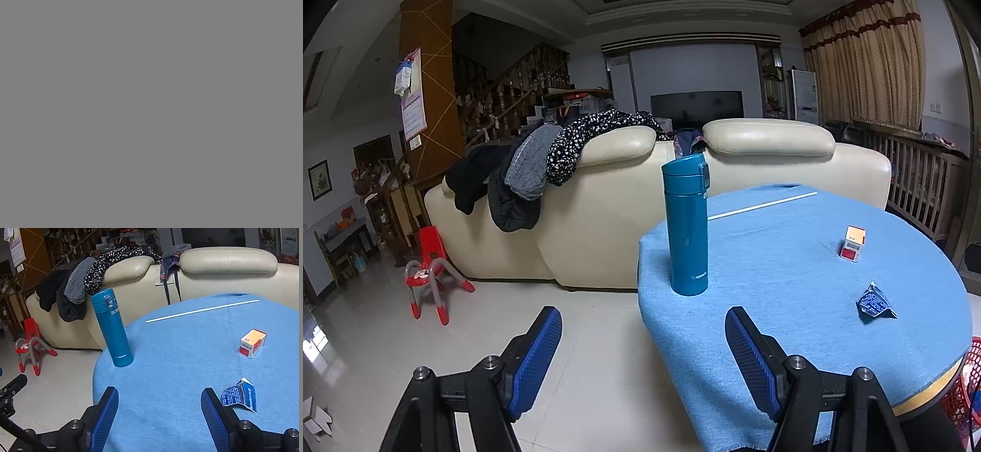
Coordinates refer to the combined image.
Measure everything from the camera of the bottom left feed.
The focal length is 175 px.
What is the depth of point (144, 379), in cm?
45.1
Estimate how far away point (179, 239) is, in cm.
412.3
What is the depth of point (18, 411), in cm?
115.0
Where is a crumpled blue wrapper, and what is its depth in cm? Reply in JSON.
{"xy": [240, 395], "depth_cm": 31.8}
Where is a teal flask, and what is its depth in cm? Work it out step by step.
Pixel: (113, 328)
Edge pixels: (101, 332), (123, 325)
Size in the image = sqrt((123 - 101)^2 + (332 - 325)^2) = 23 px
Real size: about 6.1 cm
Distance = focal length * real size / size in the image = 175 * 6.1 / 23 = 46.4 cm
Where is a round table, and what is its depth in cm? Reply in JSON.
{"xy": [183, 371], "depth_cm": 45.1}
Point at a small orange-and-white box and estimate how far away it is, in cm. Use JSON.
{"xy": [252, 343], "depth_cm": 41.9}
